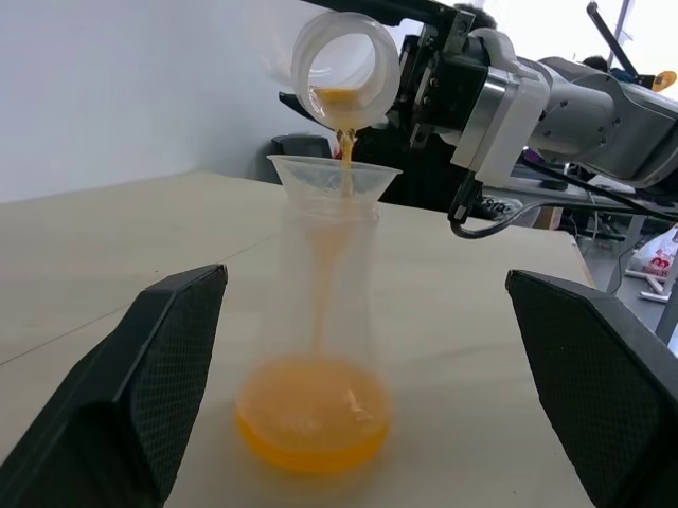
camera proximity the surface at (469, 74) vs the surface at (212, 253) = surface at (469, 74)
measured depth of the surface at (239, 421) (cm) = 22.9
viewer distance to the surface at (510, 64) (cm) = 19.7
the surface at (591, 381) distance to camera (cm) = 6.9
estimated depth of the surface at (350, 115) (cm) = 19.2
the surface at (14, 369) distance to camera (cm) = 26.3
